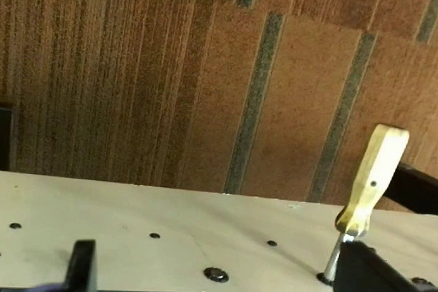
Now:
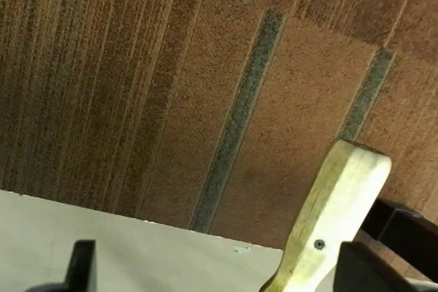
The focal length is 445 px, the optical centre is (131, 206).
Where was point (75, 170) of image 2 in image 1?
[122, 166]
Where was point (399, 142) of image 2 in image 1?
[388, 108]
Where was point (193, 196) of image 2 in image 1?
[222, 175]
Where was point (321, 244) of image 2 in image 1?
[374, 183]
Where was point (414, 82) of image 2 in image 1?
[395, 56]
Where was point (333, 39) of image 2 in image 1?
[325, 29]
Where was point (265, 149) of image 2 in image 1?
[277, 128]
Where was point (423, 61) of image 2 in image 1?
[401, 37]
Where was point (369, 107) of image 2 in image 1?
[360, 81]
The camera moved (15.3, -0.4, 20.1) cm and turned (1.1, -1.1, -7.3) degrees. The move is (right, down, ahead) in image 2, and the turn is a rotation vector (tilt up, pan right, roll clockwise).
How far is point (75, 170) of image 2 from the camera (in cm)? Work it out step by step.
Match in image 1: (122, 166)
Lens distortion: small
Without the rotation = (122, 166) rotated by (-1.1, 1.1, 7.3) degrees = (135, 174)
Disparity in x = 135 − 75 = 60 px
Pixels from centre = 135 − 131 = 4 px
Depth = (focal length × move right − pixels from centre × move ahead) ÷ disparity = (445 × 15.3 − 4 × 20.1) ÷ 60 = (6808.5 − 80.4) ÷ 60 = 6728.1 ÷ 60 = 112.1 cm
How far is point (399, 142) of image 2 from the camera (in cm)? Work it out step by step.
Match in image 1: (388, 108)
Lens distortion: small
Without the rotation = (388, 108) rotated by (-1.1, 1.1, 7.3) degrees = (409, 150)
Disparity in x = 409 − 399 = 10 px
Pixels from centre = 409 − 131 = 278 px
Depth = (focal length × move right − pixels from centre × move ahead) ÷ disparity = (445 × 15.3 − 278 × 20.1) ÷ 10 = (6808.5 − 5587.8) ÷ 10 = 1220.7 ÷ 10 = 122.1 cm
